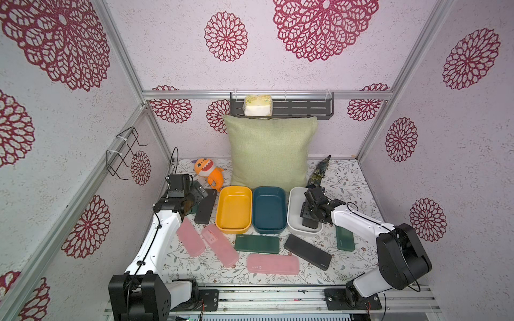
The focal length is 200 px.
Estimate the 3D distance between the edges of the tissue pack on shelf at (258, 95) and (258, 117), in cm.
10.4
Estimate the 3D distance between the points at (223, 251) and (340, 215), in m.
0.52
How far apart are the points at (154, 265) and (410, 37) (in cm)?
117.2
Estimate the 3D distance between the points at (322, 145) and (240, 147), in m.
0.57
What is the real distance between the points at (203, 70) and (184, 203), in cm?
61.6
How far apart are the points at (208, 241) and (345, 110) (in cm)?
94.3
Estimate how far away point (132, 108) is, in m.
0.90
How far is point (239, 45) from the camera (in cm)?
80.8
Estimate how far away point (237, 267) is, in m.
0.83
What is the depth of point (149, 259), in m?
0.43
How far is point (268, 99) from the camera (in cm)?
92.3
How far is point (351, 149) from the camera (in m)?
1.25
